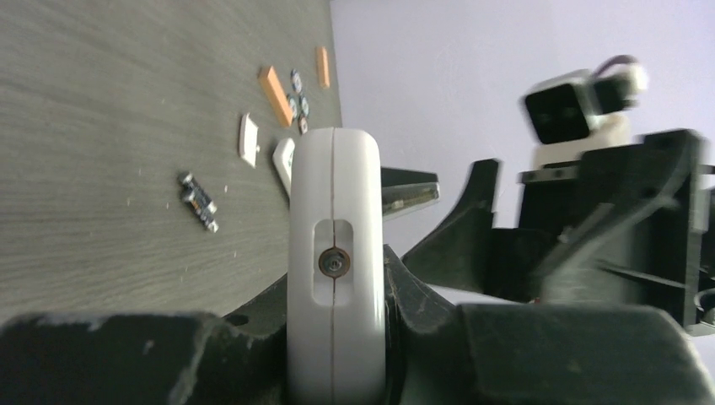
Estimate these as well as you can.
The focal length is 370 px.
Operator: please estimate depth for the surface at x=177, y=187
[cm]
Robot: 27.4 cm
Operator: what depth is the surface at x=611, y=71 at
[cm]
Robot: 23.5 cm
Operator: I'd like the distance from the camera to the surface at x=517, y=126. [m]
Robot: 0.808 m
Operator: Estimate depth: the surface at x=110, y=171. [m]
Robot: 0.218 m
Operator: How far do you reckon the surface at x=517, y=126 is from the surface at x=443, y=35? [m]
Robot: 0.275 m
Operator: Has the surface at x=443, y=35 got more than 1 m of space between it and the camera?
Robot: no
